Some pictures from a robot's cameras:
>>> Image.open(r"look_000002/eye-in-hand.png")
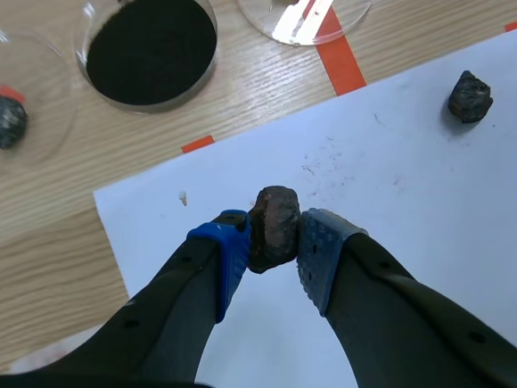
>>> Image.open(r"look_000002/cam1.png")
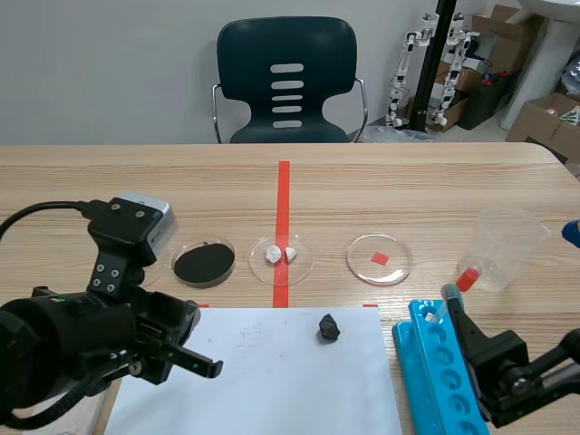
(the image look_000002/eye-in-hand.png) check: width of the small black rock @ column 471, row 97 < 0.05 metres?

Yes.

